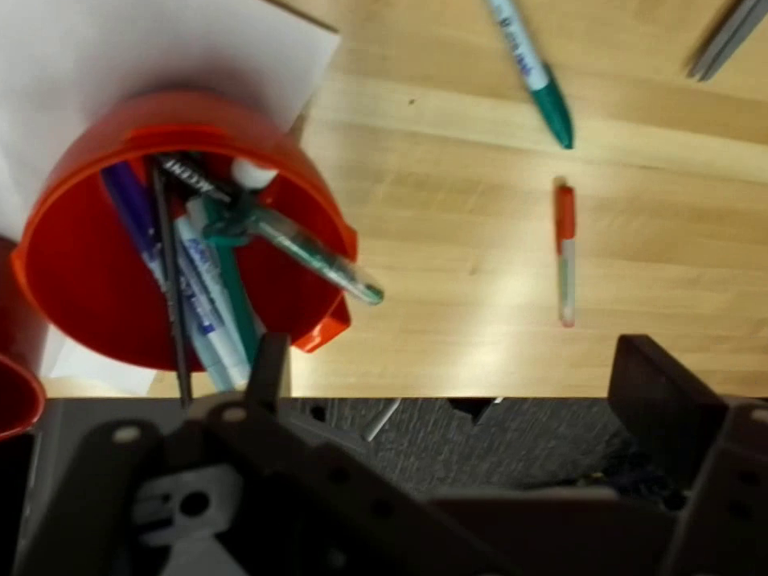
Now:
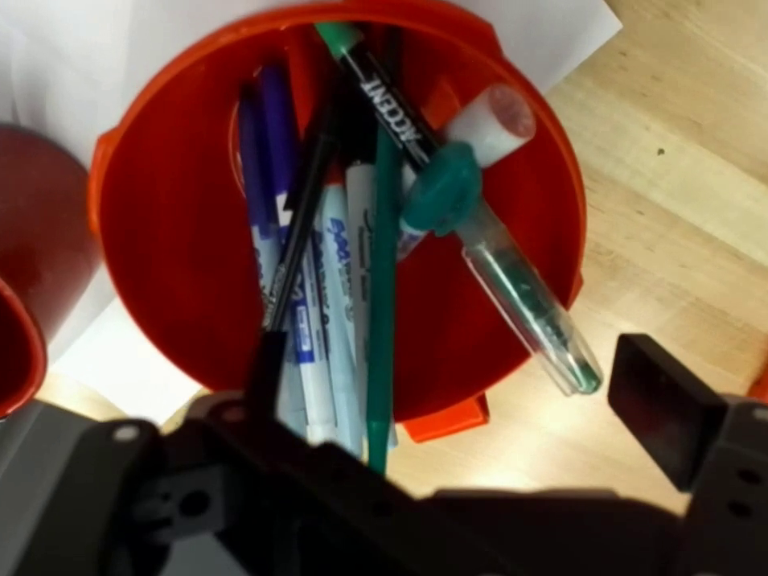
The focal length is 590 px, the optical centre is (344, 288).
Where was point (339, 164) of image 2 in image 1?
[179, 202]
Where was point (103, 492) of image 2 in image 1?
on the gripper
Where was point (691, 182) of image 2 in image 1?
[443, 113]
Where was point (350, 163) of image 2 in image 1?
[186, 199]
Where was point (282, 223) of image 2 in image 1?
[157, 249]
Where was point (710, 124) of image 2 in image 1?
[437, 74]
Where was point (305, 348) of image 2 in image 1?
[206, 323]
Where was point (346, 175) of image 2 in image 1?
[186, 208]
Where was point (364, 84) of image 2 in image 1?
[166, 164]
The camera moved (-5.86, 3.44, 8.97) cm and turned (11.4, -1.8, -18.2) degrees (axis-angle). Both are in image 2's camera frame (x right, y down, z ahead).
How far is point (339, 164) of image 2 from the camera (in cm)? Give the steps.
Same point in image 1: (179, 202)
Lens distortion: small
Without the rotation = (179, 202) rotated by (-11.4, 1.8, 18.2) degrees = (217, 275)
Parallax in x = 217 - 339 = -122 px
Pixels from centre = 217 - 344 = -127 px
Depth = (focal length · move right - pixels from centre · move ahead) / parallax = (590 · (-5.86) - (-127) · 8.97) / (-122) = (-3457.4 - (-1139.19)) / (-122) = -2318.21 / (-122) = 19.0 cm
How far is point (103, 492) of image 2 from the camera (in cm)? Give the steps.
Same point in image 1: it moves with the camera, so can't triangulate
Depth by eye ≈ 9.0 cm
